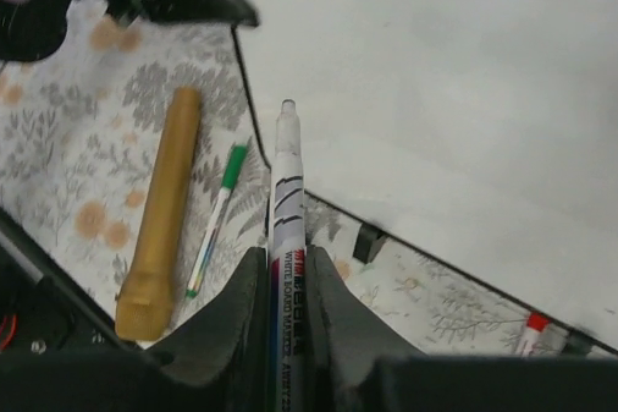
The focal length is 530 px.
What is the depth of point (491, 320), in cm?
37.0
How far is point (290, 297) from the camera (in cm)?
11.4
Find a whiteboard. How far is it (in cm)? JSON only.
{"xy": [530, 54], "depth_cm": 22.3}
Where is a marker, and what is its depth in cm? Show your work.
Pixel: (239, 150)
Opposite edges: (189, 297), (240, 145)
Size in the image = √((240 − 189)² + (297 − 145)²) = 160 px
Real size ≈ 14.2 cm
Distance = focal length × real size / size in the image = 530 × 14.2 / 160 = 47.0 cm
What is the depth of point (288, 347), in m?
0.105
